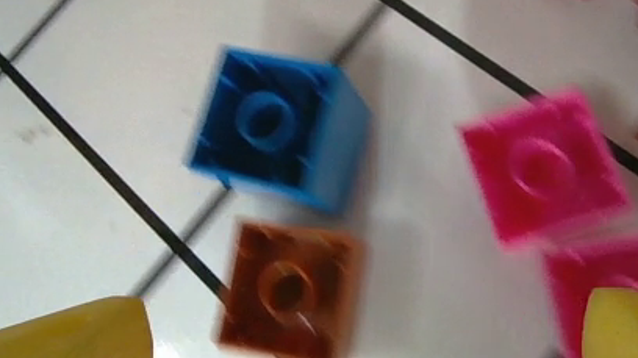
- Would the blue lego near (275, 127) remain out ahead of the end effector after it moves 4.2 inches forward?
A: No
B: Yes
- A: No
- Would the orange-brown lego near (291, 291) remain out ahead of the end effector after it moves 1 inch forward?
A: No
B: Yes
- B: Yes
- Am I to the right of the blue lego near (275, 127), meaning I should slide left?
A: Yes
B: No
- A: Yes
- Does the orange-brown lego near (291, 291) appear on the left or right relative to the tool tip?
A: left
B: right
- A: left
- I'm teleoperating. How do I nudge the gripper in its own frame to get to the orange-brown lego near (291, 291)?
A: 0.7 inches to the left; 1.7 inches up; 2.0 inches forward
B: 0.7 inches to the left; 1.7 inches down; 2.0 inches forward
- B: 0.7 inches to the left; 1.7 inches down; 2.0 inches forward
